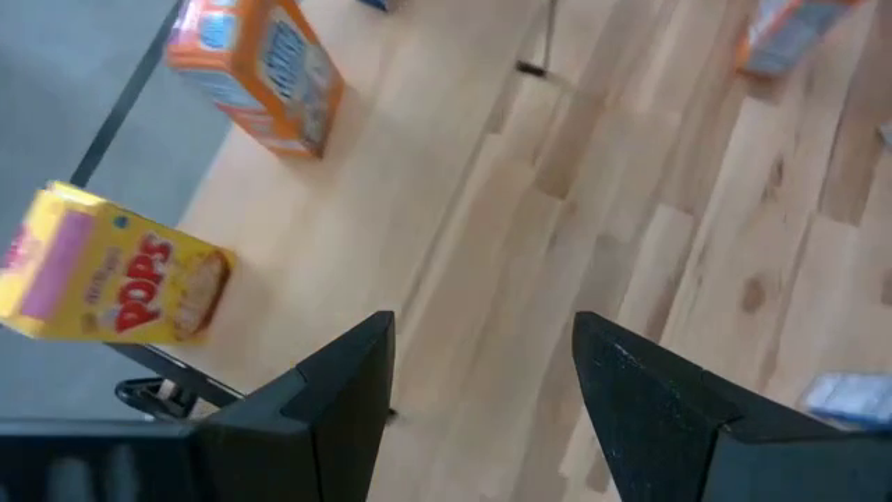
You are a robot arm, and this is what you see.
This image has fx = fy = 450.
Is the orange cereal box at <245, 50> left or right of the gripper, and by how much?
For the orange cereal box at <245, 50>: 12.2 cm left.
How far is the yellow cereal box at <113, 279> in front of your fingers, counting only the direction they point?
About 12.7 cm along the axis.
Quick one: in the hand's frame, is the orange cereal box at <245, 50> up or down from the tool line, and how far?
The up/down move of the end effector in its own frame that lines it up with the orange cereal box at <245, 50> is 7.7 cm up.
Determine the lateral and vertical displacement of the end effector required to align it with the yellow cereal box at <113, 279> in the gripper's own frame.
In the end effector's frame, pointing the fingers straight at the yellow cereal box at <113, 279> calls for a shift of 19.3 cm left and 4.0 cm down.
